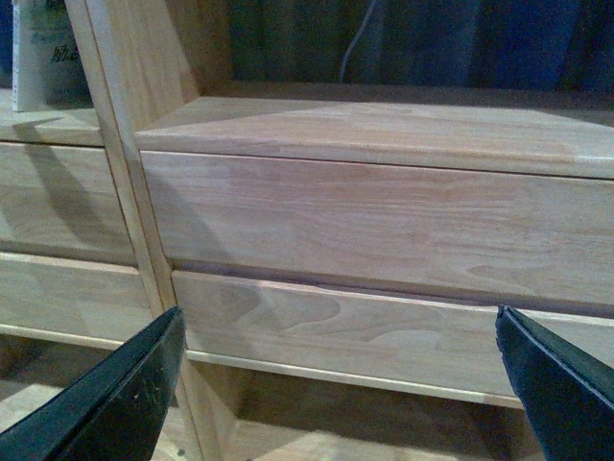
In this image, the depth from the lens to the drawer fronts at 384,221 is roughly 37 centimeters.
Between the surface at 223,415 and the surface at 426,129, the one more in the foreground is the surface at 426,129.
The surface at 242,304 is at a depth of 48 centimeters.
